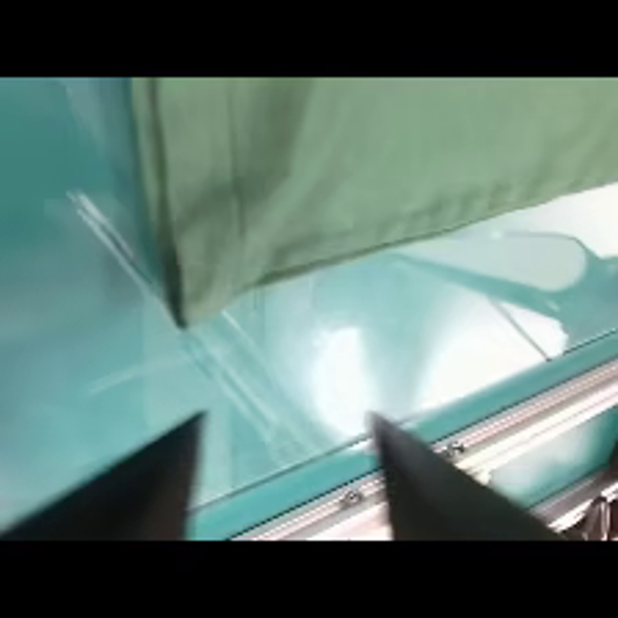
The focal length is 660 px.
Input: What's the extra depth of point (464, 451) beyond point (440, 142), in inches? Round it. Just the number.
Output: 5
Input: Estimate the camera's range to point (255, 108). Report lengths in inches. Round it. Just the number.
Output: 8
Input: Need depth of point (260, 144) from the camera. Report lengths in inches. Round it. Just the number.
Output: 8
